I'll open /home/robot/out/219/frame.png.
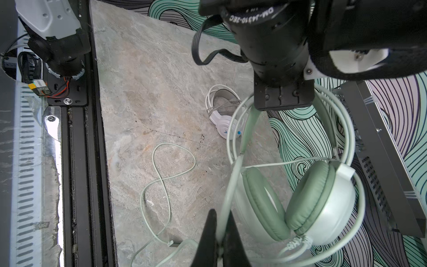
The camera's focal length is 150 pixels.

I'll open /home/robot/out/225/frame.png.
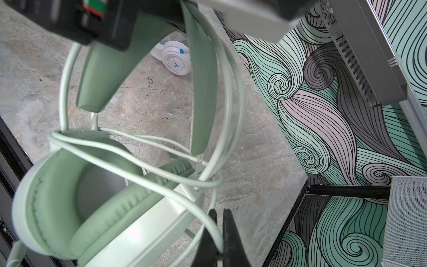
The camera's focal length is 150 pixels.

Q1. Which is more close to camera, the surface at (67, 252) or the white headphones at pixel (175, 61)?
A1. surface at (67, 252)

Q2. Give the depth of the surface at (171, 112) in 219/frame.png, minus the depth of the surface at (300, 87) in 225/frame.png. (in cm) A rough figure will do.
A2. -8

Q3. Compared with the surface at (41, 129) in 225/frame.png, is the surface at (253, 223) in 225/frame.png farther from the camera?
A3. yes

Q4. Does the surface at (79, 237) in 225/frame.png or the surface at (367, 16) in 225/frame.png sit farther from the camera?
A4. surface at (367, 16) in 225/frame.png

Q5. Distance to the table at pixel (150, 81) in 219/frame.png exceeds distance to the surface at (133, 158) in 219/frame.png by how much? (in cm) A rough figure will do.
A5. 9

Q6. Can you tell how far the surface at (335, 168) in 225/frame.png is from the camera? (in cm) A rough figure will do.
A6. 63

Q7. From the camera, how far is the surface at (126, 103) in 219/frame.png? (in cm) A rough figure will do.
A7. 45

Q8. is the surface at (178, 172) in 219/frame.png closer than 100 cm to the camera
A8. yes

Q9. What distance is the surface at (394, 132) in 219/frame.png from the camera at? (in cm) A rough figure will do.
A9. 47

